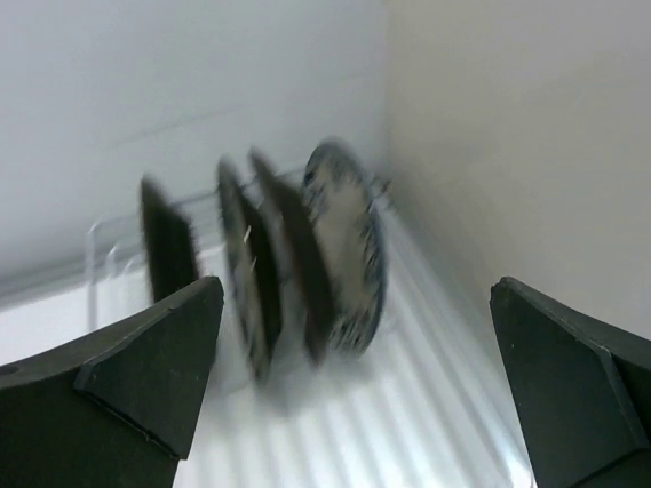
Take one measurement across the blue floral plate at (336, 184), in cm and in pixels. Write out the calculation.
Actual span ≈ 20.5 cm
Opposite edges: (328, 140), (366, 346)
Apparent span = sqrt((366 - 328)^2 + (346 - 140)^2) = 209 px
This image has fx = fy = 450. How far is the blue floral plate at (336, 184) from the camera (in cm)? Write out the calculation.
Depth = focal length * actual span / apparent span = 450 * 20.5 / 209 = 44.1 cm
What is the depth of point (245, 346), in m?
0.49
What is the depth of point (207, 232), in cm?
62.2
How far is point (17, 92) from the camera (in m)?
0.46
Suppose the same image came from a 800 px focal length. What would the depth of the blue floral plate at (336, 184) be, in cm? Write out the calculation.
Depth = focal length * actual span / apparent span = 800 * 20.5 / 209 = 78.5 cm
